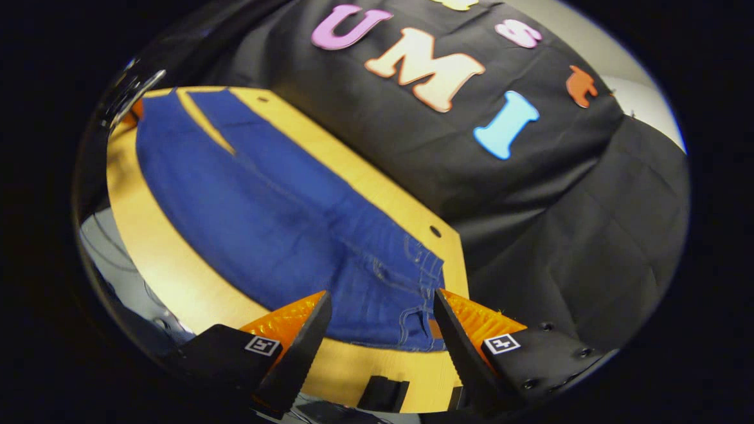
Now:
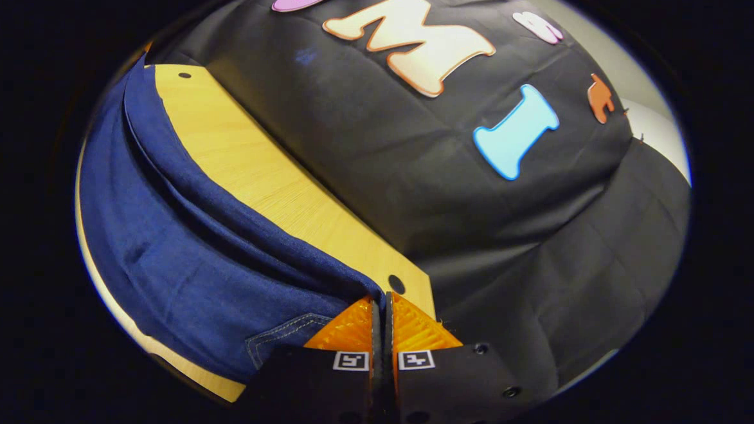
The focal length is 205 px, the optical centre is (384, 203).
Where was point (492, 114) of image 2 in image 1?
[486, 116]
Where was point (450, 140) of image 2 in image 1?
[459, 138]
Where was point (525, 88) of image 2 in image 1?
[508, 94]
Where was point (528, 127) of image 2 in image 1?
[513, 122]
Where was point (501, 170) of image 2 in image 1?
[497, 154]
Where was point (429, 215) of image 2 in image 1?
[453, 187]
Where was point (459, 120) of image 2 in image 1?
[464, 124]
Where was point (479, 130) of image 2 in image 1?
[477, 129]
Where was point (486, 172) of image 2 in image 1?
[486, 156]
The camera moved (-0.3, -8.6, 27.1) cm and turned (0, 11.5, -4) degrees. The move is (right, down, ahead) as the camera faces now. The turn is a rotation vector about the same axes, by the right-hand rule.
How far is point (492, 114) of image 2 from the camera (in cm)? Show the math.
Same point in image 1: (486, 116)
Lens distortion: too large to triangulate
Estimated depth ≈ 37.4 cm
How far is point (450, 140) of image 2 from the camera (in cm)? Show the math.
Same point in image 1: (459, 138)
Lens distortion: too large to triangulate
Estimated depth ≈ 39.7 cm
